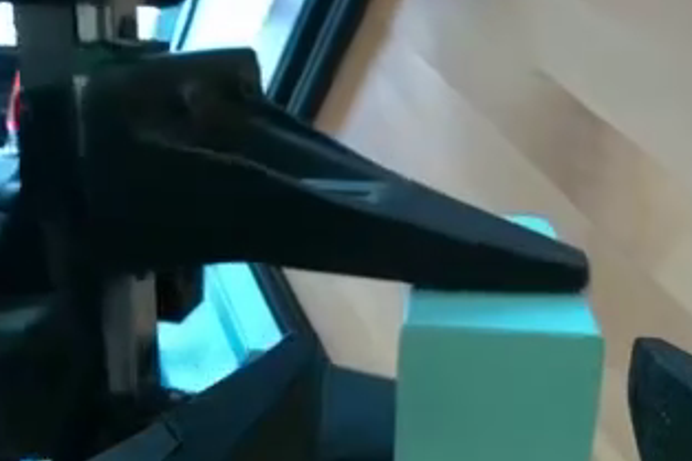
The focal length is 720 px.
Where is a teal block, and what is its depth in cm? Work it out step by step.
Location: (496, 398)
Edge pixels: (395, 393), (597, 401)
Span in the image = sqrt((597 - 395)^2 + (401 - 393)^2) = 202 px
Real span: about 2.9 cm
Depth = focal length * real span / span in the image = 720 * 2.9 / 202 = 10.3 cm
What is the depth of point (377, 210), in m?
0.121
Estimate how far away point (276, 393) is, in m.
0.082
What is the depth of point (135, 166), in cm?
12.2
